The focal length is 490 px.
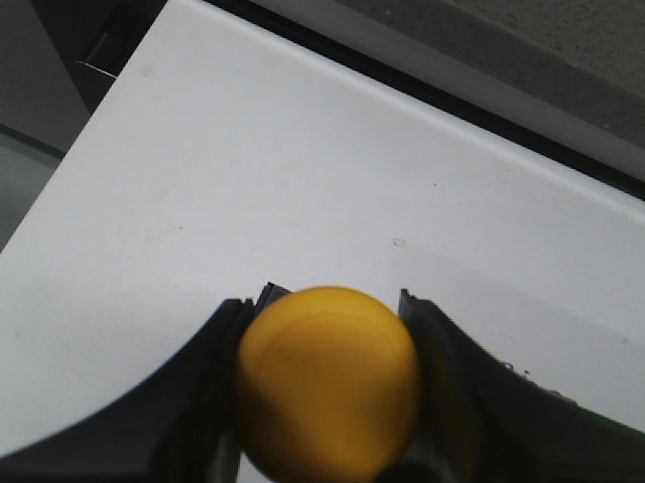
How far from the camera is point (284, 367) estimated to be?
96mm

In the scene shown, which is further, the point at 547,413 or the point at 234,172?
the point at 234,172

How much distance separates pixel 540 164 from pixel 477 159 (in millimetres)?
52

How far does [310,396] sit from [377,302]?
0.082 feet

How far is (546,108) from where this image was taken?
1.134 ft

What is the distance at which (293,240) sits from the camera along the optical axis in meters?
0.335

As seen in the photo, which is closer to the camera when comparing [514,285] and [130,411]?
[130,411]

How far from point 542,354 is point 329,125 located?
0.220m

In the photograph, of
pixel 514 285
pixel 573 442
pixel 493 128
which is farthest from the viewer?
pixel 493 128

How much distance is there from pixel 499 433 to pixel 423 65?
0.326 meters

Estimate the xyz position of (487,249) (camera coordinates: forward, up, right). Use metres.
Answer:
(0.358, -0.022, 0.118)

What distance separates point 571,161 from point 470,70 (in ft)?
0.397

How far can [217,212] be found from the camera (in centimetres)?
33.2

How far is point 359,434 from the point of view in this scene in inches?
3.64

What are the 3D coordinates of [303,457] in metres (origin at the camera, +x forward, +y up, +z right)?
(0.091, -0.044, -0.004)

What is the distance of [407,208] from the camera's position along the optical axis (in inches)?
14.05

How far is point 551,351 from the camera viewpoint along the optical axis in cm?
34.4

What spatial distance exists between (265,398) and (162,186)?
0.854 ft

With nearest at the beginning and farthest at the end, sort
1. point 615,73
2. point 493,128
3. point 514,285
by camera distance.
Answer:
point 615,73 → point 514,285 → point 493,128

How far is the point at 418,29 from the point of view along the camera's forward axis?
1.053 ft

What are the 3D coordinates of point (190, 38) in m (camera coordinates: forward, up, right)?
(0.365, 0.133, -0.097)

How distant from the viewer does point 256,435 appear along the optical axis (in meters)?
0.095
